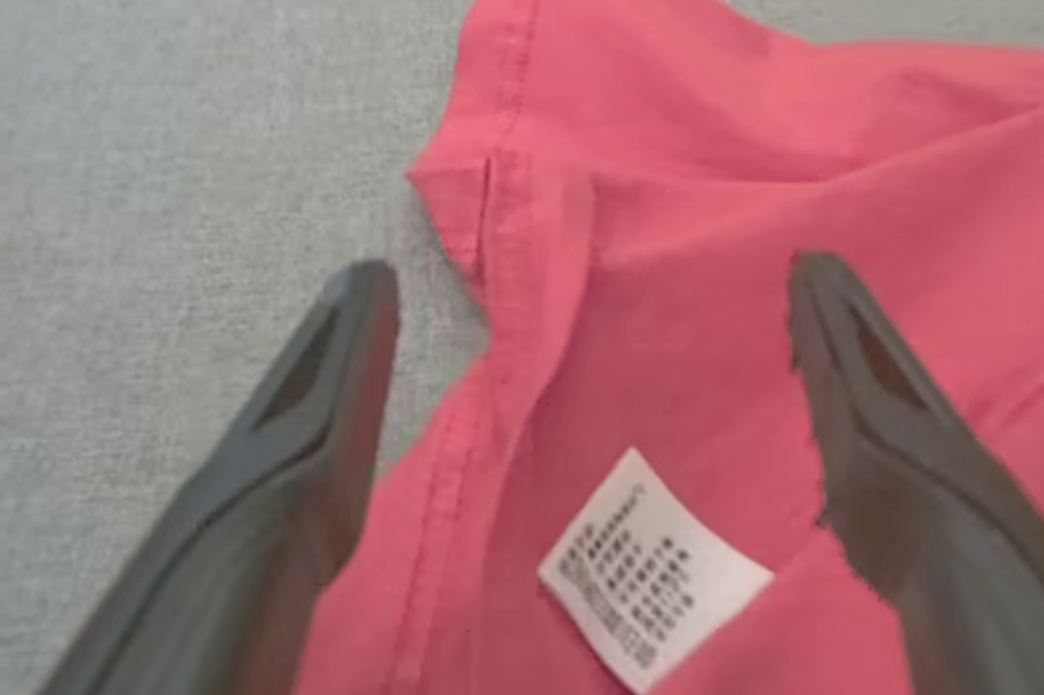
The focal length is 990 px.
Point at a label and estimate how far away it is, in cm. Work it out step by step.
Position in the image: (643, 576)
Endpoints: (582, 632), (695, 519)
Span in pixels = √((695 − 582)² + (632 − 519)²) = 160 px
Actual span ≈ 2.3 cm
Depth = focal length × actual span ÷ span in pixels = 990 × 2.3 ÷ 160 = 14.2 cm
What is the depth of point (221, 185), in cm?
21.7
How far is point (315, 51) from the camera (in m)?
0.254
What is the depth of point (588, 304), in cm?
15.0
